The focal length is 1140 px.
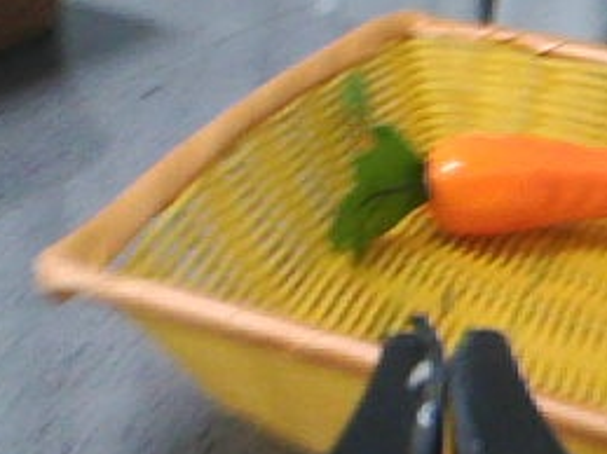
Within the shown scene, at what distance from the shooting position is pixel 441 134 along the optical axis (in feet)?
1.731

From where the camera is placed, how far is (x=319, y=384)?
11.93 inches

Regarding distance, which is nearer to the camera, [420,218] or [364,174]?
[364,174]

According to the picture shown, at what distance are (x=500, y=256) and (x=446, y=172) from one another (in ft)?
0.134

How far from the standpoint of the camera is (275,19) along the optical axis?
0.724 meters

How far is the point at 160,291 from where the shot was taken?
0.308m

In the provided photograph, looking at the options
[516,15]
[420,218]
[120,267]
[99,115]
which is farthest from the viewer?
[516,15]

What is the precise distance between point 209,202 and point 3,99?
235 millimetres

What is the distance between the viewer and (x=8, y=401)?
1.219ft

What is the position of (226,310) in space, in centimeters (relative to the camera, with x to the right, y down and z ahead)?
(-1.9, 2.1, 30.2)

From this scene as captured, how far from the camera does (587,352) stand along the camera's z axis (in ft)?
1.303

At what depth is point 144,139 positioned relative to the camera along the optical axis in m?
0.553

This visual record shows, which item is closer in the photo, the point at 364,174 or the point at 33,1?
the point at 364,174

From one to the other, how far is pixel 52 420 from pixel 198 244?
0.066 meters

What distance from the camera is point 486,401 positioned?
96mm

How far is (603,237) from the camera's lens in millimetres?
471

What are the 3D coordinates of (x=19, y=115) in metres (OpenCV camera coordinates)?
(-0.133, -0.054, 0.565)

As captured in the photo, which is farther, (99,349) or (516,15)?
(516,15)

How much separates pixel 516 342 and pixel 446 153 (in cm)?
8.8

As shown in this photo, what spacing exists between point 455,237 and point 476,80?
94mm

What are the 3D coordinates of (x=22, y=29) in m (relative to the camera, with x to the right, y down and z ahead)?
(-0.149, -0.107, 0.631)

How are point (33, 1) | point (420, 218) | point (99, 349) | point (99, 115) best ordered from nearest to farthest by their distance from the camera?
point (99, 349), point (420, 218), point (99, 115), point (33, 1)

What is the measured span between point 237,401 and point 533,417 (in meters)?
0.252
